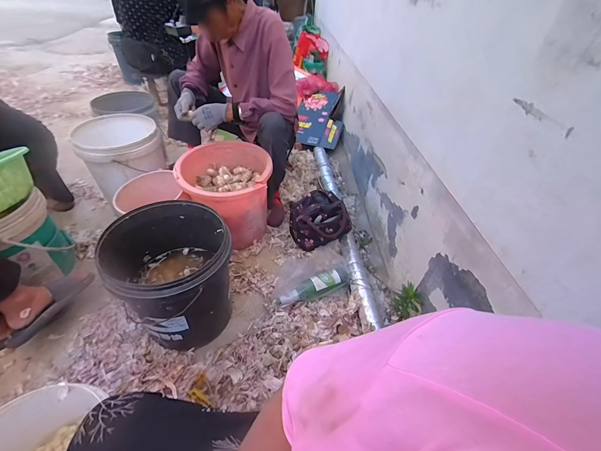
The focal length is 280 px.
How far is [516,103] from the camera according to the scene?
1.820 feet

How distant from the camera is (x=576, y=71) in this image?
449mm

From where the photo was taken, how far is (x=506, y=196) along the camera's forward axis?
0.57 metres

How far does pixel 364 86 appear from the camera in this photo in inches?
58.05

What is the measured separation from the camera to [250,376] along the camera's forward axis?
77.0 cm

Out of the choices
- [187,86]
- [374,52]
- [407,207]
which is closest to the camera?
[407,207]

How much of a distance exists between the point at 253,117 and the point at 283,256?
0.55 m

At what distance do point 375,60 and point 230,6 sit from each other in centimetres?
70.0

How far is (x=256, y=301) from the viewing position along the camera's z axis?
39.40 inches

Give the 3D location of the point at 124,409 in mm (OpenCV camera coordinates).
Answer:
(-228, 238, 363)

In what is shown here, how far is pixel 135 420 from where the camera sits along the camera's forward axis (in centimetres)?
35.4

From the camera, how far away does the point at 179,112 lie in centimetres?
107.2

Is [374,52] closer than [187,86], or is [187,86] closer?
[187,86]

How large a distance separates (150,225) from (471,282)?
0.87 m

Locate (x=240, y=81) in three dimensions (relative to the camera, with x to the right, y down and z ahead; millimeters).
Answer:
(-249, -600, 1166)

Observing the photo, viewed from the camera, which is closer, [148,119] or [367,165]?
[148,119]

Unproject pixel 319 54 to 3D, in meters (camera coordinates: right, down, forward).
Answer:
(0.166, -1.466, 2.409)

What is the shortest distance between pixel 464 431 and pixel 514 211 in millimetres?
540

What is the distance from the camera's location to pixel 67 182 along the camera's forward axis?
4.600 ft

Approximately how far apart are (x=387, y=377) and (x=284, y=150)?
39.48 inches

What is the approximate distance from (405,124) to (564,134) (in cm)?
58.2

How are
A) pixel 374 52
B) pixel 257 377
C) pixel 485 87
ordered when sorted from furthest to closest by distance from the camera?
pixel 374 52 → pixel 257 377 → pixel 485 87

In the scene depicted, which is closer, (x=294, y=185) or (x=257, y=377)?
(x=257, y=377)
